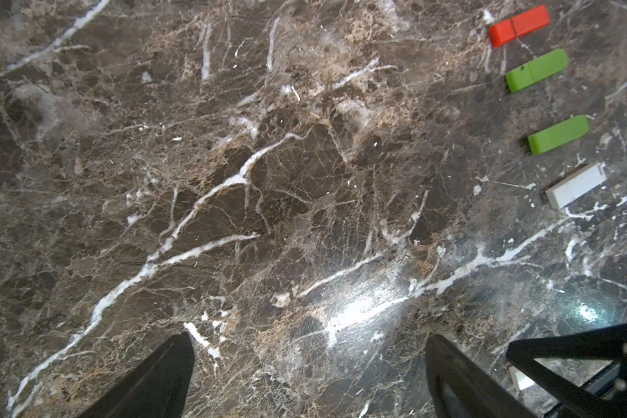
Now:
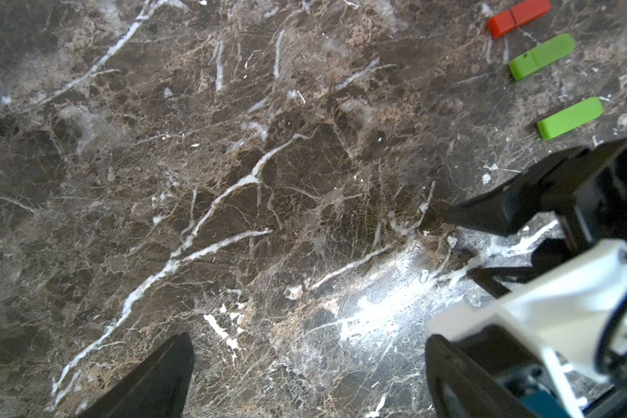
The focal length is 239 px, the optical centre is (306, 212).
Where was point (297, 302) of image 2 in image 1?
[284, 310]
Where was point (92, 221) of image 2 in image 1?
[56, 219]
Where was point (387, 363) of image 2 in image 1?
[372, 370]
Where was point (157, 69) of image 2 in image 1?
[134, 49]
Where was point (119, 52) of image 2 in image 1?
[88, 25]
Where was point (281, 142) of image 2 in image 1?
[272, 141]
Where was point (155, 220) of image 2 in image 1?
[130, 219]
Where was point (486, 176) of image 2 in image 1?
[477, 187]
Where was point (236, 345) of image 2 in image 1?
[218, 354]
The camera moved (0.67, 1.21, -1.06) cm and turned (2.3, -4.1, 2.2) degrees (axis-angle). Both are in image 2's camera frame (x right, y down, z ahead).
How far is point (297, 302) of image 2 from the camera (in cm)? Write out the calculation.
Match in image 1: (284, 310)
Lens distortion: small
Without the rotation = (284, 310) rotated by (-2.3, 4.1, -2.2) degrees = (305, 321)
Parallax in y = 321 - 302 = 19 px
Pixels from centre = 321 - 212 = 109 px
Depth = (focal length * move down - pixels from centre * move ahead) / parallax = (239 * 1.21 - 109 * (-1.06)) / 19 = (289.19 - (-115.54)) / 19 = 404.73 / 19 = 21.3 cm
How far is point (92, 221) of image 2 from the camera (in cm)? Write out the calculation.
Match in image 1: (56, 219)
Lens distortion: small
Without the rotation = (56, 219) rotated by (-2.3, 4.1, -2.2) degrees = (89, 236)
Parallax in y = 236 - 221 = 15 px
Pixels from centre = 236 - 212 = 24 px
Depth = (focal length * move down - pixels from centre * move ahead) / parallax = (239 * 1.21 - 24 * (-1.06)) / 15 = (289.19 - (-25.44)) / 15 = 314.63 / 15 = 21.0 cm
